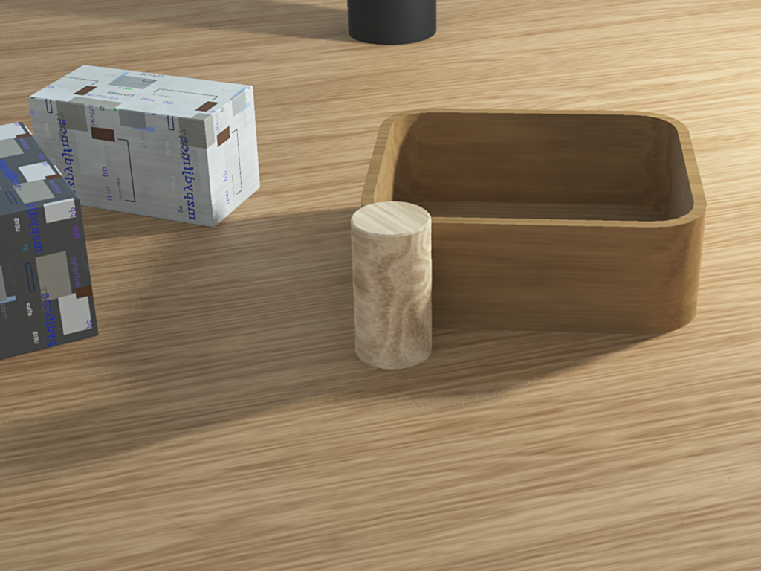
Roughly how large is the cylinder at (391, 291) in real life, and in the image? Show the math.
Actual size ≈ 8.5 cm
Endpoints: (390, 201), (392, 369)
Size in pixels = √((392 − 390)² + (369 − 201)²) = 168 px
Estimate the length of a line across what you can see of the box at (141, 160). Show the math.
Actual size ≈ 9.3 cm
Endpoints: (135, 214), (152, 73)
Size in pixels = √((152 − 135)² + (214 − 73)²) = 142 px
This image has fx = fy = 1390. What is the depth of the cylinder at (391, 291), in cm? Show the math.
Depth = focal length × actual size / size in pixels = 1390 × 8.5 / 168 = 70.3 cm
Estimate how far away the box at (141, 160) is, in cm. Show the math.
Depth = focal length × actual size / size in pixels = 1390 × 9.3 / 142 = 91.0 cm
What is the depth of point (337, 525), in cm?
59.9
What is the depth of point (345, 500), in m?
0.61
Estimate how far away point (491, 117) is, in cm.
85.0
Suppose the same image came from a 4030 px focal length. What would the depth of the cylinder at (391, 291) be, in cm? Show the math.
Depth = focal length × actual size / size in pixels = 4030 × 8.5 / 168 = 203.9 cm
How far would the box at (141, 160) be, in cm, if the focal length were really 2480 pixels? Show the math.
Depth = focal length × actual size / size in pixels = 2480 × 9.3 / 142 = 162.4 cm
